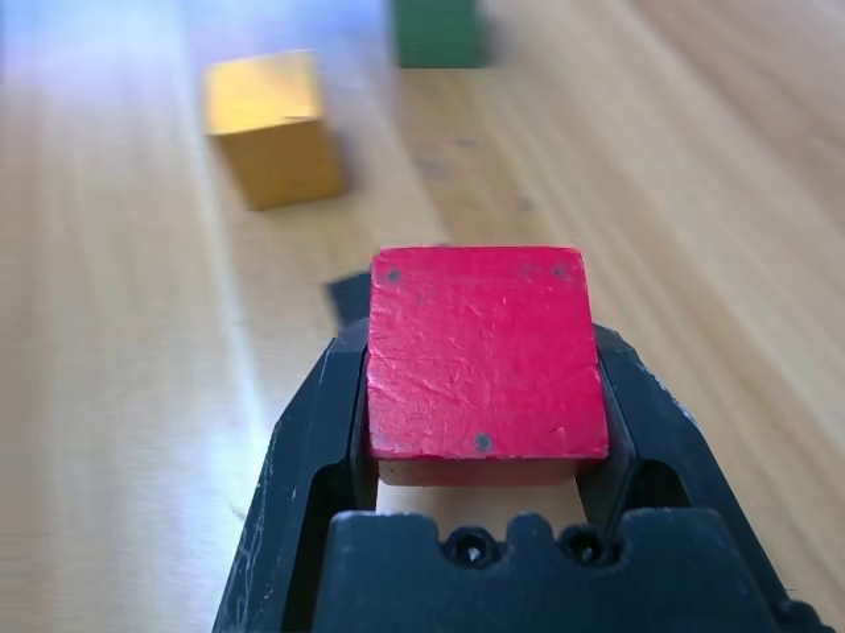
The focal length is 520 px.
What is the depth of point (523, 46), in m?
0.244
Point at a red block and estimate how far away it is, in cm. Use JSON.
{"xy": [490, 358], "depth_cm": 9.0}
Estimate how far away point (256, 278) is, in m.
0.190
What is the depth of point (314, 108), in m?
0.172
